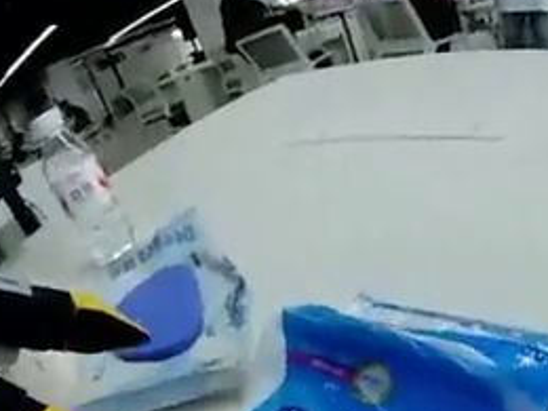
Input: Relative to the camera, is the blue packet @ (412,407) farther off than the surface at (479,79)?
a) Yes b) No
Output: b) No
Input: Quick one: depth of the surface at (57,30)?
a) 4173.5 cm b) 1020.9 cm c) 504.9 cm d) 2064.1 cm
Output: c) 504.9 cm
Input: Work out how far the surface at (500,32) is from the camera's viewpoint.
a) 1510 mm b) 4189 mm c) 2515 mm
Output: c) 2515 mm
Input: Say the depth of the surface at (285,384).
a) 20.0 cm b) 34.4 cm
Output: a) 20.0 cm
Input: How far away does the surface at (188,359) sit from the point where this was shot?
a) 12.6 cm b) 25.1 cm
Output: b) 25.1 cm
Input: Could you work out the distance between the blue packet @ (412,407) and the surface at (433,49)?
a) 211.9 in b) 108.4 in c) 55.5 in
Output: b) 108.4 in
